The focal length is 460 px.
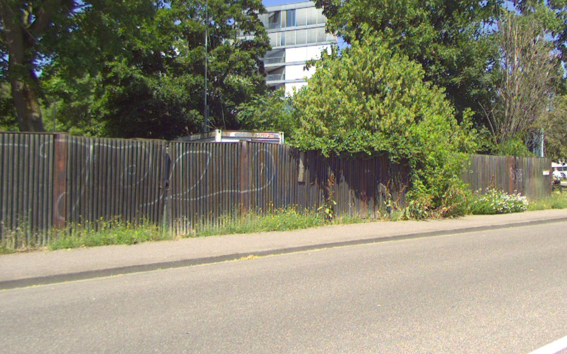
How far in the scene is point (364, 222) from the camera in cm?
1190

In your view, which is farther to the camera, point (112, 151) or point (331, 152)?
point (331, 152)

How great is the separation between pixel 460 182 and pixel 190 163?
8.63m

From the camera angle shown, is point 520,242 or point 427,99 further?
point 427,99

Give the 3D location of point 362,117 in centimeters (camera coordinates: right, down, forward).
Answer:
(320, -232, 1841)

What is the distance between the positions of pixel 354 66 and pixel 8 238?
1190cm

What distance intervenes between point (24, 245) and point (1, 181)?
115 cm

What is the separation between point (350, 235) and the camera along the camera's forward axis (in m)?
9.83

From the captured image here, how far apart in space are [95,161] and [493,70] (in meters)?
17.7

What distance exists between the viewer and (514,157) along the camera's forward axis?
60.2 feet

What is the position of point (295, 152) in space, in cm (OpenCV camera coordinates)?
(33, -62, 1202)

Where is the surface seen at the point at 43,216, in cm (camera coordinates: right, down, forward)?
(-443, 69, 875)

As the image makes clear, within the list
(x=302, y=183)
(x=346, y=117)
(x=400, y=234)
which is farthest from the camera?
(x=346, y=117)

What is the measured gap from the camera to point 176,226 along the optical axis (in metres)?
10.2

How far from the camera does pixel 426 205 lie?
1465 cm

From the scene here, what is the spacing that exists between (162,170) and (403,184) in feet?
25.9

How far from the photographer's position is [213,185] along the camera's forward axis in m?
10.7

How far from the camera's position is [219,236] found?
9.62m

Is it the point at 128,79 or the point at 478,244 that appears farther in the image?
the point at 128,79

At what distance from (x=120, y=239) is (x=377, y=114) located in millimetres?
11519

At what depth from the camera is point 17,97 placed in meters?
16.5

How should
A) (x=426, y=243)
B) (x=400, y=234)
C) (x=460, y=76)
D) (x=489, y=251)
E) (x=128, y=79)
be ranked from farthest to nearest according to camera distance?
(x=128, y=79), (x=460, y=76), (x=400, y=234), (x=426, y=243), (x=489, y=251)

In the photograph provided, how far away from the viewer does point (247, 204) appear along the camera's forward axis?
11134 mm
